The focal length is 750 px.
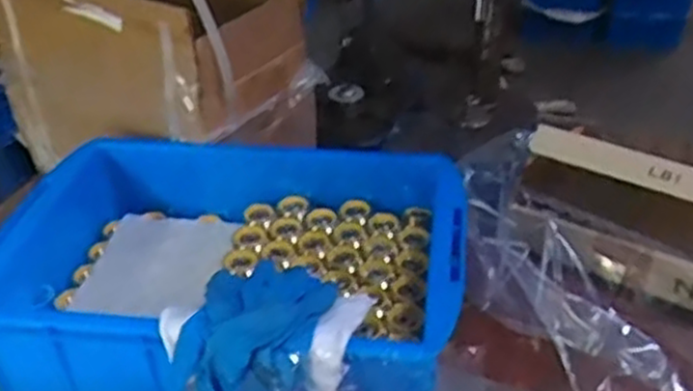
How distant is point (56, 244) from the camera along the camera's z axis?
0.642 m

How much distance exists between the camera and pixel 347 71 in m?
0.925

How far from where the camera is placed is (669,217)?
0.624 metres

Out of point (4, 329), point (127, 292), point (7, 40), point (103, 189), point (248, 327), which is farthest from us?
point (7, 40)

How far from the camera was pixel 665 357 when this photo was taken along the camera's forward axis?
49.8 cm

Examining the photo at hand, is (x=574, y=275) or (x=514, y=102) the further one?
(x=514, y=102)

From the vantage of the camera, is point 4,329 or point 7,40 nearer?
point 4,329

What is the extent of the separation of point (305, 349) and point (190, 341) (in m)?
0.074

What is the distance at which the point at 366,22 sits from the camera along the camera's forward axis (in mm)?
877

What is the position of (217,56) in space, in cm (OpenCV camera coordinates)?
(-11.2, -12.0, 65.5)

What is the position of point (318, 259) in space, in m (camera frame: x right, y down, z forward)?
(-0.023, 0.053, 0.624)

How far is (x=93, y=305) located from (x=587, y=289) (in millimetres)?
413

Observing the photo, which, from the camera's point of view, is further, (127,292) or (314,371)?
(127,292)

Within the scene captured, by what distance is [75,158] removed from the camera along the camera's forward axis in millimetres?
667

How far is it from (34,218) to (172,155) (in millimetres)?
140

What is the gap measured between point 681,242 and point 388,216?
246 mm

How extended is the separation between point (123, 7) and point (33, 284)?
0.247 m

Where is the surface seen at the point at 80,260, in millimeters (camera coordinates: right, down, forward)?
(-236, 58, 669)

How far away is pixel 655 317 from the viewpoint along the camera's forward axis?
620mm

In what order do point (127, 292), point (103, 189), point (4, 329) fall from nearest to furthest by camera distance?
point (4, 329) → point (127, 292) → point (103, 189)

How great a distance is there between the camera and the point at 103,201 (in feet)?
2.300

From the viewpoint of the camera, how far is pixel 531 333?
0.610 metres

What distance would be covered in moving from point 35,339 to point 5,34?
37.8cm
